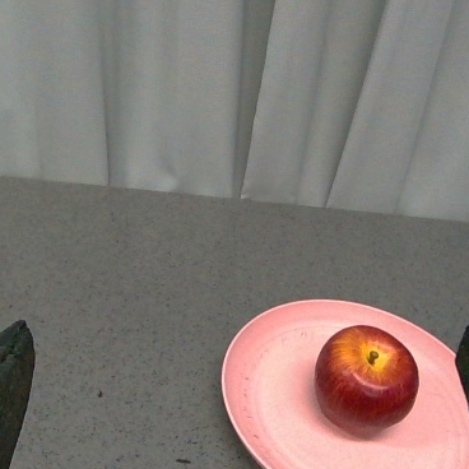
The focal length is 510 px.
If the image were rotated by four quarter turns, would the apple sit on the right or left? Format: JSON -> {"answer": "right"}
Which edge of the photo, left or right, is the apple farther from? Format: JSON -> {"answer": "left"}
